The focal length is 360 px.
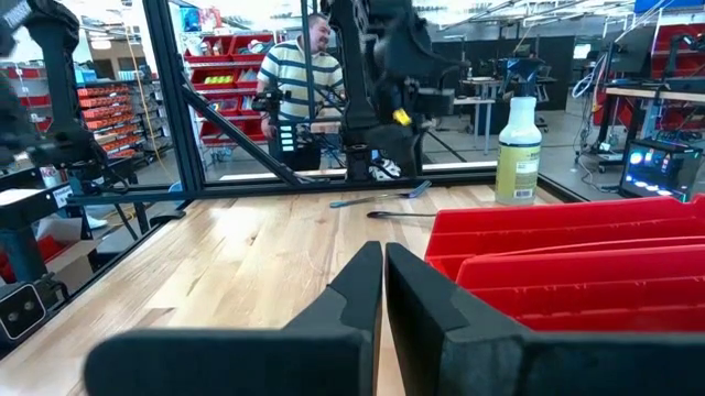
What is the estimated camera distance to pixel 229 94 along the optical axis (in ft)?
12.834

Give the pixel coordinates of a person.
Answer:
(294, 79)

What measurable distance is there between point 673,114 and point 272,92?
342.7cm

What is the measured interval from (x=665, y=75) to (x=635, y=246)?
144.97 inches

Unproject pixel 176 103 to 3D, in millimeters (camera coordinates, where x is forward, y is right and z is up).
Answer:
(706, -341, 182)

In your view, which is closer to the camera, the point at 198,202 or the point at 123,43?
the point at 198,202

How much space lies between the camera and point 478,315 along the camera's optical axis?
64 millimetres

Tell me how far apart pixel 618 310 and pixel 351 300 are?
30.9 centimetres

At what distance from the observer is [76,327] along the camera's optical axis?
38.4 cm

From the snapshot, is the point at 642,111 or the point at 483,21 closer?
the point at 642,111

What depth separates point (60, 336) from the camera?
0.371 m

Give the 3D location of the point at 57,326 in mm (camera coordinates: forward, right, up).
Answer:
(387, -317, -142)

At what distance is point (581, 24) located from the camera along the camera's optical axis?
471.7cm

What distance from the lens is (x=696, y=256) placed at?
275 millimetres

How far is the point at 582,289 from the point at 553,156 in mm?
4600

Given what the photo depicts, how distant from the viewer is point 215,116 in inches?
28.19

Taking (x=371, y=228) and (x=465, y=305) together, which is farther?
(x=371, y=228)

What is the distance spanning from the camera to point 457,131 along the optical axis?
5.183 meters
